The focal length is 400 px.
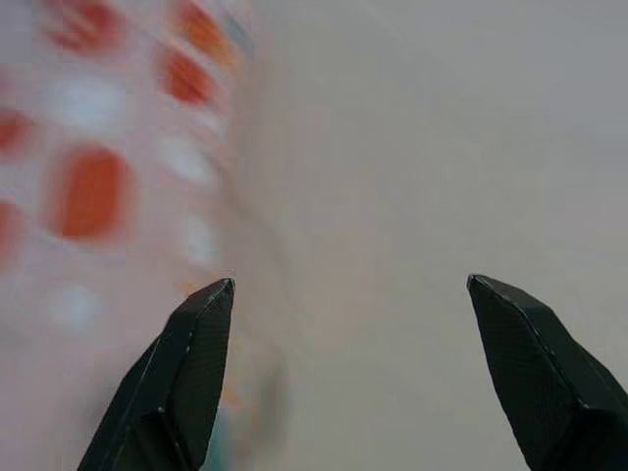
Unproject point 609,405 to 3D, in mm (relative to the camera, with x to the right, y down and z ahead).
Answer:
(48, 28, 64)

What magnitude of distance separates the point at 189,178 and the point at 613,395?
0.953ft

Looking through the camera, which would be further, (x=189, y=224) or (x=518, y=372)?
(x=189, y=224)

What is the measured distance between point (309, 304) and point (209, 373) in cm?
26.8

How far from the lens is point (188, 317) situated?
8.3 centimetres

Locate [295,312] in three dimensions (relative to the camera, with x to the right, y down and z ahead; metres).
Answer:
(-0.015, 0.071, 0.350)

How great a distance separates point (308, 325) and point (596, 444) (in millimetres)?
285

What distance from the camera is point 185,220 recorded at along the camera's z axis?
0.29m

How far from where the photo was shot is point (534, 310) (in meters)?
0.09

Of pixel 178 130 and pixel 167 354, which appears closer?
pixel 167 354

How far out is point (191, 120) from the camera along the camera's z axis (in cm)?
33.1

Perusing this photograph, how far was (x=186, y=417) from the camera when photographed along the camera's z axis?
0.07 m

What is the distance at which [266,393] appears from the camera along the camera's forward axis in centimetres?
32.2

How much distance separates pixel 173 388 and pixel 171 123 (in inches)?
11.16

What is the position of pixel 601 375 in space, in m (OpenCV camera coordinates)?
(0.050, 0.025, 0.070)

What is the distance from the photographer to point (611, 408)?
0.210 ft

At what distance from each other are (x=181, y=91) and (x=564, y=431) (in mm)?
342

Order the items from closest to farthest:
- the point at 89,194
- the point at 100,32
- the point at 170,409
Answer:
the point at 170,409 → the point at 89,194 → the point at 100,32

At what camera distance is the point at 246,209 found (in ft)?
1.34

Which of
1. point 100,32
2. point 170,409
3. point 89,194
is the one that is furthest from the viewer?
point 100,32

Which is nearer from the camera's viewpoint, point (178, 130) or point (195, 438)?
point (195, 438)

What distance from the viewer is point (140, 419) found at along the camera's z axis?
0.212ft

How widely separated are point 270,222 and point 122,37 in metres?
0.20
